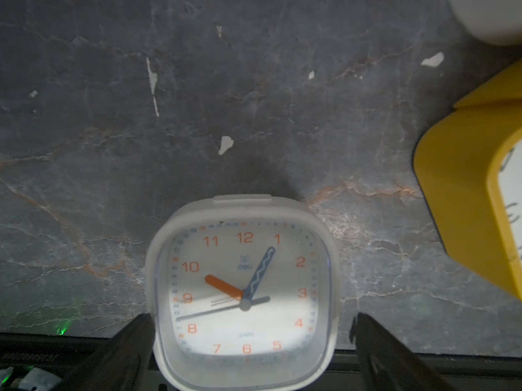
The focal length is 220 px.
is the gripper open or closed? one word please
open
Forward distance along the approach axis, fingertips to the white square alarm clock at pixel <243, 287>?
16 millimetres
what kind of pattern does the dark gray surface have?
marble-like, with rusty and pale veins
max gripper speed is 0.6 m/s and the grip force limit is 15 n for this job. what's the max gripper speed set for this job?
0.6 m/s
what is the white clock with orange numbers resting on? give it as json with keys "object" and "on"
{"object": "white clock with orange numbers", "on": "dark gray marbled surface"}
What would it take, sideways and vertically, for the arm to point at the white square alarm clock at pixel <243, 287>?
5 millimetres to the left, 1 millimetre up
